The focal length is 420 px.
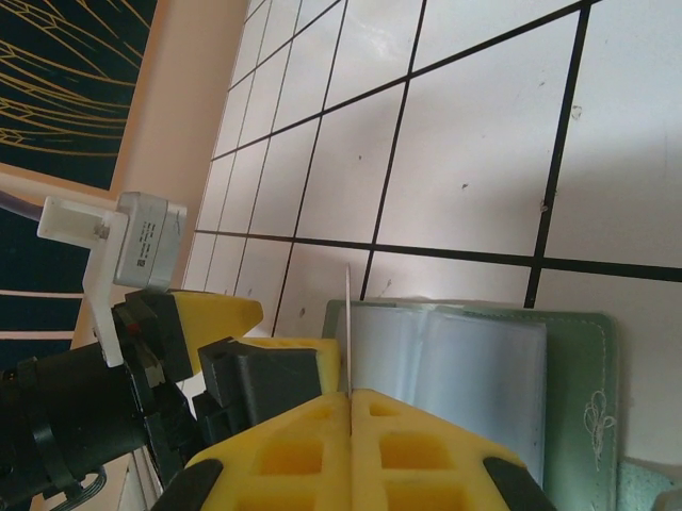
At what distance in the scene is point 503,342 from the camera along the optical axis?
0.155 m

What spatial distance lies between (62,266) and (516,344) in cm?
59.4

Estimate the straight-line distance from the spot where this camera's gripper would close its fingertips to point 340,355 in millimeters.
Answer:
124

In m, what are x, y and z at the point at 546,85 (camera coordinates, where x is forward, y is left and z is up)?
(0.164, -0.081, 0.068)

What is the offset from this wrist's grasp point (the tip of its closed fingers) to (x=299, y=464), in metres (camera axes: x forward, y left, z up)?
(-0.022, 0.009, 0.000)

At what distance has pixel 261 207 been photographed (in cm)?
38.9

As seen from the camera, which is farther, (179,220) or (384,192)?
(384,192)

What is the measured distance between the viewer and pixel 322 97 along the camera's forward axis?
1.076ft

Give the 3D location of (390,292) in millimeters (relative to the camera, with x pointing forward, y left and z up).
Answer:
(216, -26, -17)

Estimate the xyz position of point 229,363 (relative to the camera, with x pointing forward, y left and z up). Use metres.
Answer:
(0.171, 0.045, -0.042)

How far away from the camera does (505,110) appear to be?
0.584 ft

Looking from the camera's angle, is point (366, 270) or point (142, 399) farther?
point (366, 270)

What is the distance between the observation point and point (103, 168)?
0.576 metres

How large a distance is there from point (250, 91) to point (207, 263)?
210 mm

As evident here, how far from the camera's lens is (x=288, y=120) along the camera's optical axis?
1.237 feet

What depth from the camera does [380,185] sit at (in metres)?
0.241

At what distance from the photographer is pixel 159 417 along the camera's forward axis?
17.2 centimetres

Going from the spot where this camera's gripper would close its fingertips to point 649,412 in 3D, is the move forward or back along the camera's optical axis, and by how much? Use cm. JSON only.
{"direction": "forward", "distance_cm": 2.2}

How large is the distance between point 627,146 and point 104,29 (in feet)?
2.153

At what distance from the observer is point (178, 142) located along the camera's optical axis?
24.21 inches

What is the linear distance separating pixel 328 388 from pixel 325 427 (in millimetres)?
126

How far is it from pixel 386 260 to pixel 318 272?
0.070m

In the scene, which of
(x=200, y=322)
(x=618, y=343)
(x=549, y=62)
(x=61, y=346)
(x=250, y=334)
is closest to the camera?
(x=618, y=343)

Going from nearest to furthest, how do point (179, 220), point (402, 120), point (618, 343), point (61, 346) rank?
point (618, 343) < point (179, 220) < point (402, 120) < point (61, 346)

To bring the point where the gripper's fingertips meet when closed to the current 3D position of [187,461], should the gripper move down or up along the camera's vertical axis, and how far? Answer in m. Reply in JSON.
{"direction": "down", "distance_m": 0.052}

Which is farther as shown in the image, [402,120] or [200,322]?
[200,322]

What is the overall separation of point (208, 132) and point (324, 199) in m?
0.415
